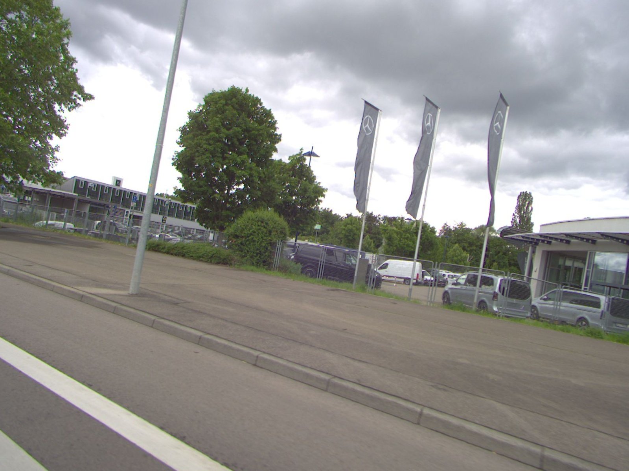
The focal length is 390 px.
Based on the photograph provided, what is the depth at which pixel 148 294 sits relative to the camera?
7.58 m

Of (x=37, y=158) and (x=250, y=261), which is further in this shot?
(x=37, y=158)

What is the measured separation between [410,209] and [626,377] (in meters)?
9.16

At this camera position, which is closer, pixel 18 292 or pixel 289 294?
pixel 18 292

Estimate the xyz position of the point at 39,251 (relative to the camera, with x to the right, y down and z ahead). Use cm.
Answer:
(-921, 51, 1303)

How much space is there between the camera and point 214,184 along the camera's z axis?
75.0 feet

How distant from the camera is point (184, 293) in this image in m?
8.46

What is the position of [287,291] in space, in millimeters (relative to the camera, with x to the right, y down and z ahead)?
(-831, 1679, 12072)

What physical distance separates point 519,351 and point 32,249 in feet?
48.9

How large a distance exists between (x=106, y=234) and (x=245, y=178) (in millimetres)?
11494

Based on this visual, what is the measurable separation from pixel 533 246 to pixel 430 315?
977 inches

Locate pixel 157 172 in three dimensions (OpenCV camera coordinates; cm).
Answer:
(-300, -115, 746)

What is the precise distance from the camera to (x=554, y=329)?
39.5 ft

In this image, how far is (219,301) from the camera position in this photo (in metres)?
8.01

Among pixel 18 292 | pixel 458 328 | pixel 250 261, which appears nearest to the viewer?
pixel 18 292

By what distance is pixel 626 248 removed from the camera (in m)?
21.0

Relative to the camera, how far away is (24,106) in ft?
79.2

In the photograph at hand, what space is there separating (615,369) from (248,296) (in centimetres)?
750

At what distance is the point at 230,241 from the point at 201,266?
14.2 feet

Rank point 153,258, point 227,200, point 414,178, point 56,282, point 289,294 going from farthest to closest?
point 227,200 → point 153,258 → point 414,178 → point 289,294 → point 56,282

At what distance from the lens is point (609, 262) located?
23.0 meters

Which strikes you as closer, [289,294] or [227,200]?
[289,294]

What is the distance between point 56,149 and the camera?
2425cm
